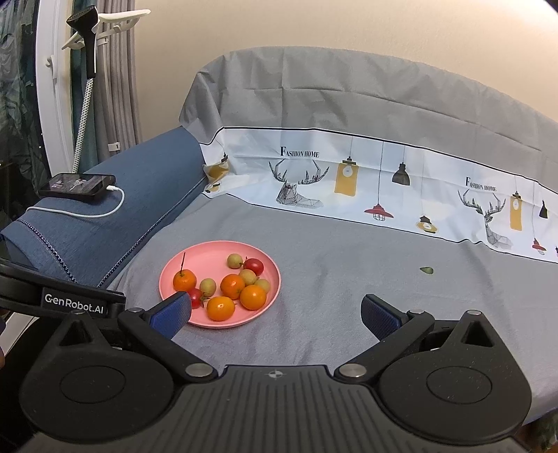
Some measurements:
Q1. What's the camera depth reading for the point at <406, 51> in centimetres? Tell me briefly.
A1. 64.1 centimetres.

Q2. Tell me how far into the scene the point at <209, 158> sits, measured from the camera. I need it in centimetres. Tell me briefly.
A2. Close to 70.1 centimetres.

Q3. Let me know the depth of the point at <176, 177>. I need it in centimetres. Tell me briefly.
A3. 58.7 centimetres or so.

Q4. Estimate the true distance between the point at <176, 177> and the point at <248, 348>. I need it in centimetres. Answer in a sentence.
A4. It comes to 43.6 centimetres.

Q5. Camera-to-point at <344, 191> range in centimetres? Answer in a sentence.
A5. I'd say 72.7 centimetres.

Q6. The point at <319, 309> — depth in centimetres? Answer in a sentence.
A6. It's about 39.7 centimetres away.

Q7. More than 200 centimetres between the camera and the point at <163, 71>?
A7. No.

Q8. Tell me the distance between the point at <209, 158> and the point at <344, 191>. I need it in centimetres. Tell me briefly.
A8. Best guess: 39.6 centimetres.

